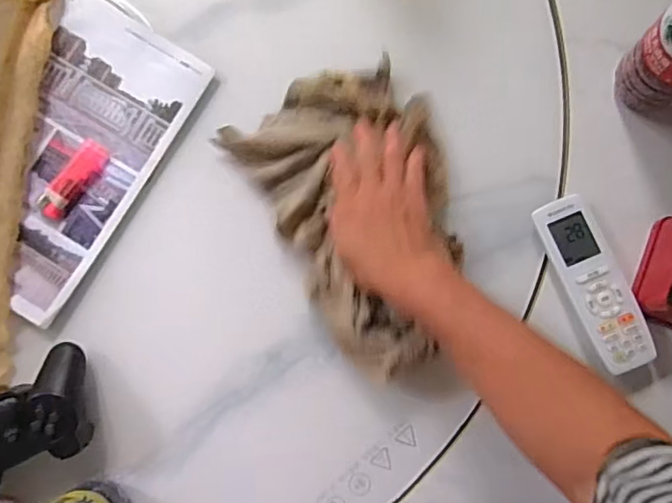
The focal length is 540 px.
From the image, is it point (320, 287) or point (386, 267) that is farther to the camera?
point (320, 287)

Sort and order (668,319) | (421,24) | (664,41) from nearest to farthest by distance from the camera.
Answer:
1. (664,41)
2. (668,319)
3. (421,24)

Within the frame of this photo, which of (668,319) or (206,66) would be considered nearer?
(668,319)

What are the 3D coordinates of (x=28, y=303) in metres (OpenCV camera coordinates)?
(-0.277, 0.049, 0.512)

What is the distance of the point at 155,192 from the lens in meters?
0.524

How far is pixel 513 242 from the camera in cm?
49.6

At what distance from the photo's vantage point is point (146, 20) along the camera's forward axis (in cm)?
54.8

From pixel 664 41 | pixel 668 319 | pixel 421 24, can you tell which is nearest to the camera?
pixel 664 41

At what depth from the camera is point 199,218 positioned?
0.518 meters

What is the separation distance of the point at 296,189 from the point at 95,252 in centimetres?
19.6

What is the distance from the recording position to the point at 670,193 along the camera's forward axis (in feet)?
1.600

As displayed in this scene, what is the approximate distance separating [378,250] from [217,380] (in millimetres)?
199

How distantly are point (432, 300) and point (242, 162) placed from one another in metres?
0.233

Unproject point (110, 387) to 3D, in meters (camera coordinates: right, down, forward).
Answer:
(-0.204, 0.125, 0.504)

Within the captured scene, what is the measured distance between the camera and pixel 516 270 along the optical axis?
1.618 feet

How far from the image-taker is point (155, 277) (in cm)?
51.5

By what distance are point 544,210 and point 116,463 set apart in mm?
448

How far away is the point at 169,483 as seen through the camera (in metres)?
0.489

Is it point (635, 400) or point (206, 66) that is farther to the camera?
point (206, 66)

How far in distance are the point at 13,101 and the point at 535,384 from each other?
1.713 ft

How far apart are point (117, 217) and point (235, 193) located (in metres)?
0.112

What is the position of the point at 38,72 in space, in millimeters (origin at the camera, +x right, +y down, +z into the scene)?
(-277, -167, 543)

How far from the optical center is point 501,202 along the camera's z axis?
1.634 ft
